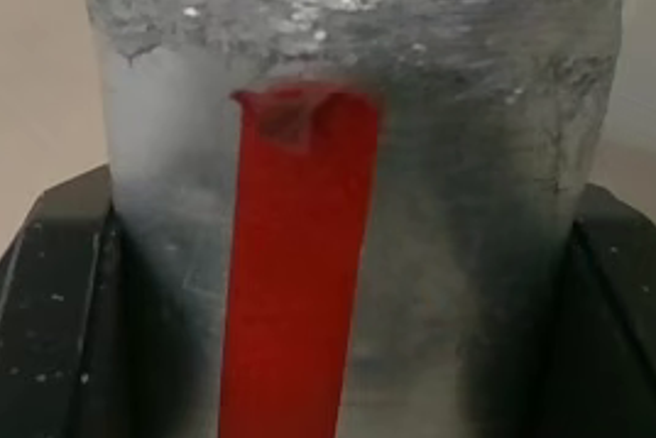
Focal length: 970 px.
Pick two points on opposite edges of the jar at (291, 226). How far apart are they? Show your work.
Actual span ≈ 3.5 cm
Edges: (117, 218), (565, 240)
Span in pixels = √((565 - 117)² + (240 - 218)²) = 449 px
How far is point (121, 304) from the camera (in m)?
0.078
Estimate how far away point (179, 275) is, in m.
0.074
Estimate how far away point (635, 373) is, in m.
0.066
